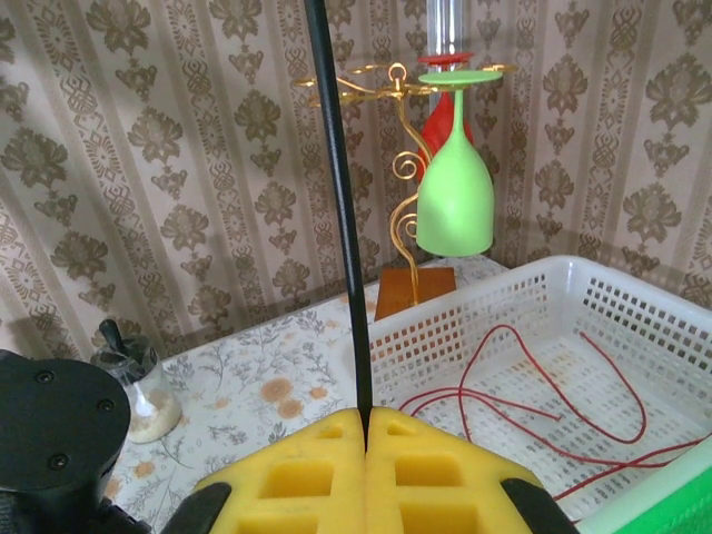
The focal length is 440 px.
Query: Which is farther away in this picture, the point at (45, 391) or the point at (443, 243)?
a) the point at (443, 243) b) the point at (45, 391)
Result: a
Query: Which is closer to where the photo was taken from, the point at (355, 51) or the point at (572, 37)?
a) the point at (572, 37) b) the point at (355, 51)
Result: a
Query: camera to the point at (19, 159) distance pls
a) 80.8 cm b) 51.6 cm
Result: b
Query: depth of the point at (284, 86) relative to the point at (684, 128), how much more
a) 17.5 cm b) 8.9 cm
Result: a
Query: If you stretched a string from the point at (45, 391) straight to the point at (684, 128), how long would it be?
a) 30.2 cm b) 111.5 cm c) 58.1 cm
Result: c
